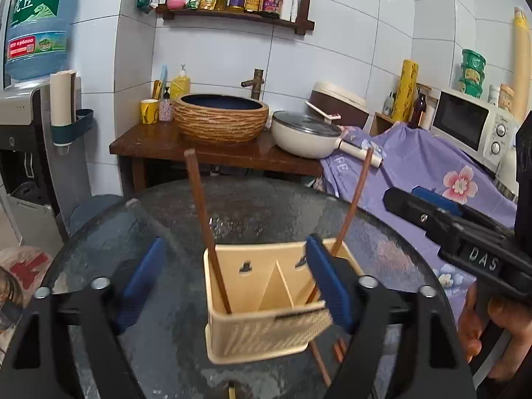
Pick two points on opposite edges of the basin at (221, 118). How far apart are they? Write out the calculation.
True size ≈ 35.8 cm
Edge pixels: (172, 116), (265, 122)
Size in the image = √((265 - 172)² + (122 - 116)²) = 93 px
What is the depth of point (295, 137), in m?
0.78
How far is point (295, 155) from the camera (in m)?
0.84
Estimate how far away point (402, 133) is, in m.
0.89
